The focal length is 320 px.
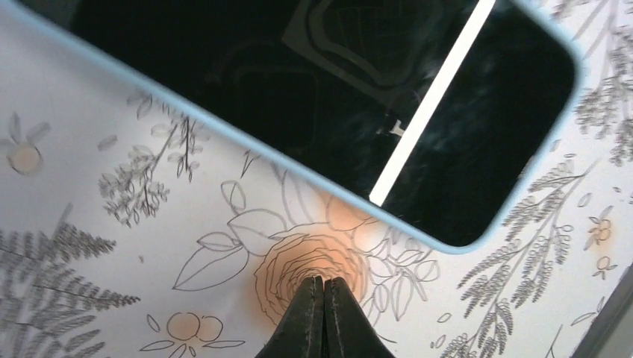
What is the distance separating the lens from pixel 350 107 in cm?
9.2

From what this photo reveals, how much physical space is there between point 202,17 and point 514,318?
154 millimetres

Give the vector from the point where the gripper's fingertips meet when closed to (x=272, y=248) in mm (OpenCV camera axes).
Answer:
(-16, -12, 10)

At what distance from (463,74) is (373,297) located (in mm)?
80

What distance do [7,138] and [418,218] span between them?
118 mm

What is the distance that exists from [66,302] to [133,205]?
0.120ft

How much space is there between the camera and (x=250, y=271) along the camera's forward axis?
0.345 ft

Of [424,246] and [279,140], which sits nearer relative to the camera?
[279,140]

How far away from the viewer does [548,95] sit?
0.100m

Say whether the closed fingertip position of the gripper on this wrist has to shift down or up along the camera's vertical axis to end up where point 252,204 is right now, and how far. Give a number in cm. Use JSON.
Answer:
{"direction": "up", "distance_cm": 2.6}

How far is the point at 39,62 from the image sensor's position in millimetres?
84

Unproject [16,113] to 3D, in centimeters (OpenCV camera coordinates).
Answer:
(-8.0, -1.7, 8.5)

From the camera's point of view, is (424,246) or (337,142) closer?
(337,142)

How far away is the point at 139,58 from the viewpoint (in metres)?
0.083

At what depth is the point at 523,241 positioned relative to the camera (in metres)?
0.122

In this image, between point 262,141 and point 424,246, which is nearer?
point 262,141

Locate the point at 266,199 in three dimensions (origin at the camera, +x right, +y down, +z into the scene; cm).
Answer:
(-1.6, 0.7, 10.2)

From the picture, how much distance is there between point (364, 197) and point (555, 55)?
7.3cm

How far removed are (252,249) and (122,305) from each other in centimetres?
4.4

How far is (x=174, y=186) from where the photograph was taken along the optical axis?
0.096 m

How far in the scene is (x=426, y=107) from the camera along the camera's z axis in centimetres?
9.5

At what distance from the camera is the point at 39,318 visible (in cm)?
9.6

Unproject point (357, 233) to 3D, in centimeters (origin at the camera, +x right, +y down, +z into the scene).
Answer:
(1.3, 1.9, 10.9)

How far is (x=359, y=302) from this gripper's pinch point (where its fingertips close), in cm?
2.5

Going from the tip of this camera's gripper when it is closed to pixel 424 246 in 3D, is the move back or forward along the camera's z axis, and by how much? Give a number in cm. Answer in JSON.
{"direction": "forward", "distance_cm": 2.0}
